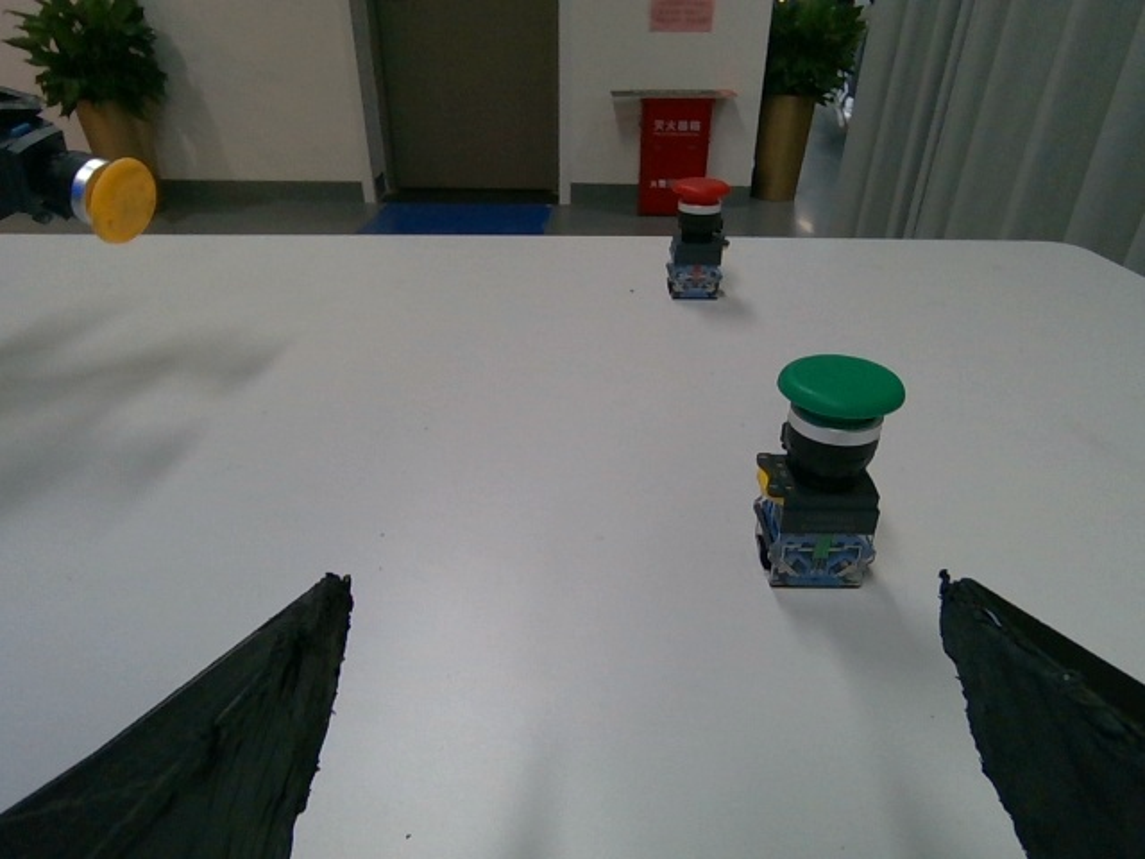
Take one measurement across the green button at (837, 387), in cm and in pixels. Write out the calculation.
Actual span ≈ 3.7 cm
Endpoints: (779, 387), (904, 387)
Span in pixels = 904 − 779 = 125 px
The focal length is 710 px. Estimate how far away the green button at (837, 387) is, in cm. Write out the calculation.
Distance = focal length × actual span ÷ span in pixels = 710 × 3.7 ÷ 125 = 21.0 cm
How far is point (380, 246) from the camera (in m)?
0.595
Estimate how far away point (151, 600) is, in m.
0.246
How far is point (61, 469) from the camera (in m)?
0.315
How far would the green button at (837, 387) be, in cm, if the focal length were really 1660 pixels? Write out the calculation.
Distance = focal length × actual span ÷ span in pixels = 1660 × 3.7 ÷ 125 = 49.1 cm
